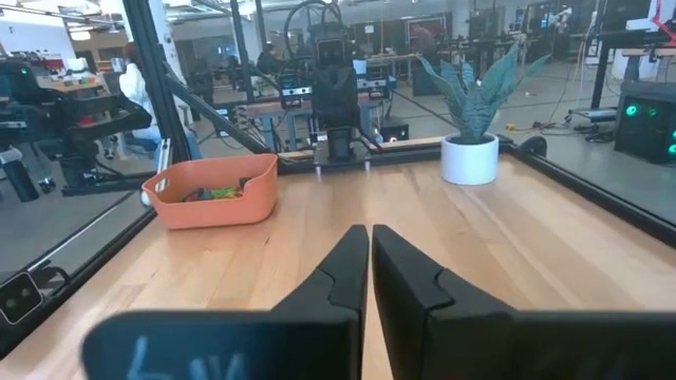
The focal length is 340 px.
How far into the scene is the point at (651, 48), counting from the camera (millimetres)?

The point at (651, 48) sits about 3007 millimetres away.

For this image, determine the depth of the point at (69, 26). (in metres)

The point at (69, 26) sits about 3.549 metres away.

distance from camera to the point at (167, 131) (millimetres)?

Estimated at 729 millimetres.

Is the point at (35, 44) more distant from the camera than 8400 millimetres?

No.

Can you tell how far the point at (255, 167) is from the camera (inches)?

Estimated at 25.3 inches.

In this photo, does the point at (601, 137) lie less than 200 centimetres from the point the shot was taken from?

No.

